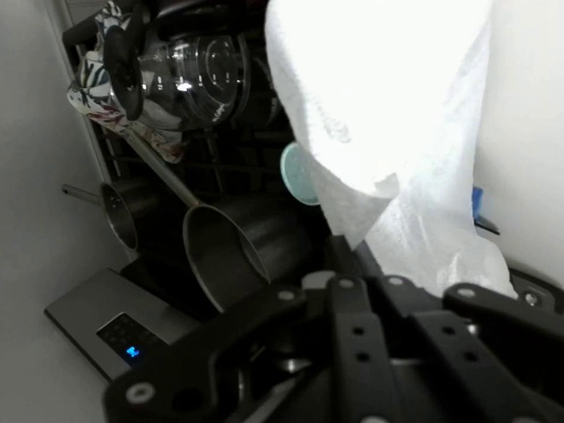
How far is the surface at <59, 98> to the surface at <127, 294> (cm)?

About 49.8 cm.

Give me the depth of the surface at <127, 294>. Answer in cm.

About 95.4 cm.

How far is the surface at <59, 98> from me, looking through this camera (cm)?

About 102.1 cm.

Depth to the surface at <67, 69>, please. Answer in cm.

About 102.4 cm.

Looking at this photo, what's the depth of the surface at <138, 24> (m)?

About 0.433 m.

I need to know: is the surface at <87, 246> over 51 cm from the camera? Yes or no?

Yes.

